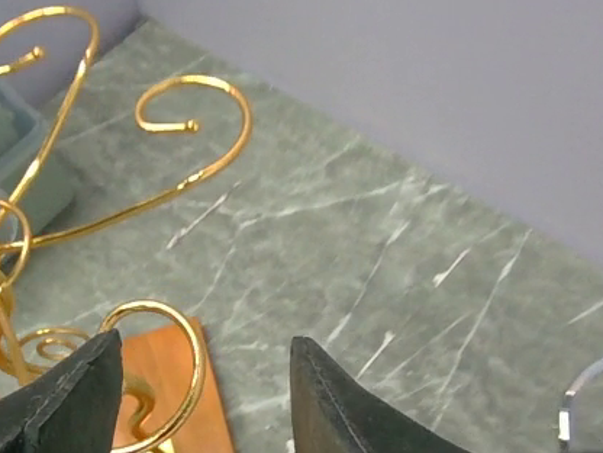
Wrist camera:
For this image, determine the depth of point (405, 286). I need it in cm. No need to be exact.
57 cm

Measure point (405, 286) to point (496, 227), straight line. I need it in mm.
103 mm

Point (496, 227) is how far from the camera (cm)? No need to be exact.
60 cm

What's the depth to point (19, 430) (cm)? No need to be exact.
8 cm

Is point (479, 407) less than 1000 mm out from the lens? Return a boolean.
True

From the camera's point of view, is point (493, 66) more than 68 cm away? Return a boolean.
False

